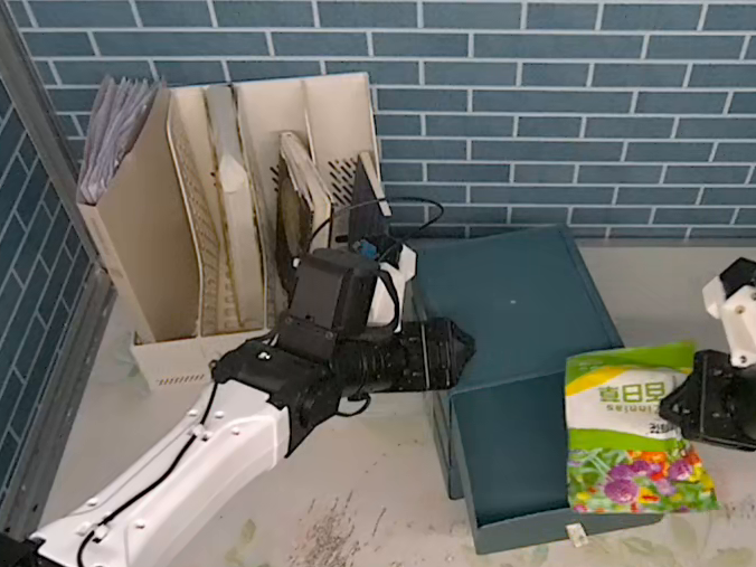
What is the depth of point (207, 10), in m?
0.99
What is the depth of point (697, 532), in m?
0.95
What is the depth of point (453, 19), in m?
1.00
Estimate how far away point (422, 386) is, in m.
0.74
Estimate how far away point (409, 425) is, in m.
1.03
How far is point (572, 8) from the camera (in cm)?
98.5
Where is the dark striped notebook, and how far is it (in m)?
(348, 178), 1.175 m
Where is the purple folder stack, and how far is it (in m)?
(120, 112), 0.951 m
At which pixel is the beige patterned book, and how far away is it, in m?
(304, 196), 0.986 m
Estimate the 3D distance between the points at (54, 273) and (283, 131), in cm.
39.2
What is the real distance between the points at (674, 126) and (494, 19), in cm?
29.6
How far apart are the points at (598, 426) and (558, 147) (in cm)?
53.2
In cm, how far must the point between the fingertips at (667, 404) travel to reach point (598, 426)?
6.2
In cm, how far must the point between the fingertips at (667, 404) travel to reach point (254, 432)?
35.2
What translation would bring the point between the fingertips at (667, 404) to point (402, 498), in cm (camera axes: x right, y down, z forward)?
-24.8, 13.6, 25.1
